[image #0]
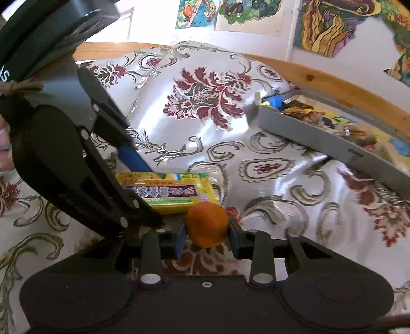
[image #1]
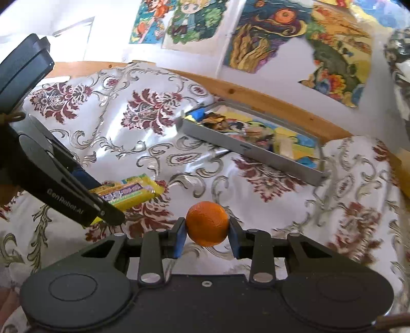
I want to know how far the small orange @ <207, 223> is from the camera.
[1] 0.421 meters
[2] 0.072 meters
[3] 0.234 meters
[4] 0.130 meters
4

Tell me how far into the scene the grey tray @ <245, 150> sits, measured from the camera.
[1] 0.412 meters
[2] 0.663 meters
1

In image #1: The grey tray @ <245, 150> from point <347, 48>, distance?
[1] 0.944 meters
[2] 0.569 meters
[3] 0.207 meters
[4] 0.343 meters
2

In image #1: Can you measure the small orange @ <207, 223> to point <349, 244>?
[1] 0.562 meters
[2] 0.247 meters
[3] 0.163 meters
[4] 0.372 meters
2

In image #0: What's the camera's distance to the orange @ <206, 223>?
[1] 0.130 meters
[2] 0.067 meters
1

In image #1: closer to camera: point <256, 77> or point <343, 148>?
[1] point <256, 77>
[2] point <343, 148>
2

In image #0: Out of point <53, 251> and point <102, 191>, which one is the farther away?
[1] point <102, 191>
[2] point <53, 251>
2

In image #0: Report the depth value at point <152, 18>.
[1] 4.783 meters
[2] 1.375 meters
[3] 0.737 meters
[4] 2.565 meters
3

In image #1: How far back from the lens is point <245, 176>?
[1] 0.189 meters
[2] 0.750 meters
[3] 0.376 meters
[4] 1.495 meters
3

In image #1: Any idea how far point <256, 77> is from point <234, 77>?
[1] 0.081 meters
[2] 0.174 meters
1

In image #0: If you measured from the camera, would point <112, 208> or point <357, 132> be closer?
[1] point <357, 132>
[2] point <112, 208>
2

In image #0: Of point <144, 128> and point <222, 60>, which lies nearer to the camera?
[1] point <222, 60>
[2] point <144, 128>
2

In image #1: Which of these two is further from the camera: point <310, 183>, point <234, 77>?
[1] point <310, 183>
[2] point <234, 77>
2

